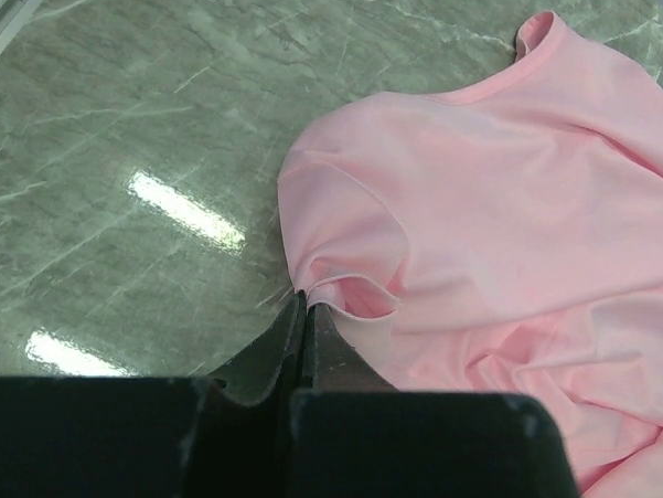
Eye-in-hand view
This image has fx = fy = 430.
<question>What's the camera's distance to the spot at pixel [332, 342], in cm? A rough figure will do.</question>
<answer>10 cm.</answer>
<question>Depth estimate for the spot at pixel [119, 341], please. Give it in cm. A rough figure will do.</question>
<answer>27 cm.</answer>
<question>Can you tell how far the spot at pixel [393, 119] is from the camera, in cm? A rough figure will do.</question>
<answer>29 cm.</answer>
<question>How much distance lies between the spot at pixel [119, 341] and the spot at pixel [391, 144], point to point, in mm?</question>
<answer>216 mm.</answer>
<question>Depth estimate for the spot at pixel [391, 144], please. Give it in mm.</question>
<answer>289 mm.</answer>
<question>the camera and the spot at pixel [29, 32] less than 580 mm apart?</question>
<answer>Yes.</answer>
